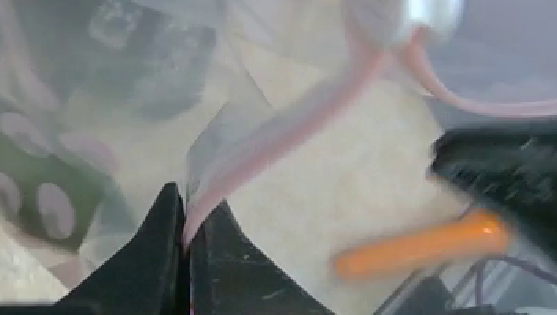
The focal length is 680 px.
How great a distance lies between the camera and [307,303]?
86mm

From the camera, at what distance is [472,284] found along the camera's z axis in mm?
753

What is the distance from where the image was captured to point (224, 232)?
112 millimetres

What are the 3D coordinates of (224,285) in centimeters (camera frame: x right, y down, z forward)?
(-0.7, 1.7, 9.0)

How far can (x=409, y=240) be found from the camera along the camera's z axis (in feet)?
2.36

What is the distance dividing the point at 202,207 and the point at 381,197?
61.8cm

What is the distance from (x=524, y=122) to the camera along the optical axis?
19.0 centimetres

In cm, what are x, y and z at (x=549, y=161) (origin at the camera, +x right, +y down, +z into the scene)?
(6.7, 0.1, 18.1)

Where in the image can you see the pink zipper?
(301, 123)

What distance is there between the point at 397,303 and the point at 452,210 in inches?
5.98

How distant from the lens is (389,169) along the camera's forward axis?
74.9 centimetres

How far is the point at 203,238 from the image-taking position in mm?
107

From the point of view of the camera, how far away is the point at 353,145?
0.73m
